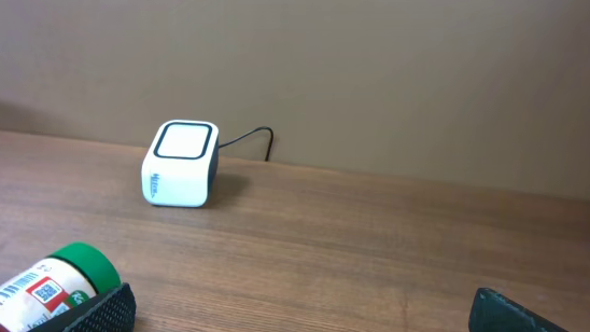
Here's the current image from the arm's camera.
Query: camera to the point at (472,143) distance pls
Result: 22.9 inches
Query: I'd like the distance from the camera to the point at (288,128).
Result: 24.4 inches
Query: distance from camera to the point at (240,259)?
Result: 15.5 inches
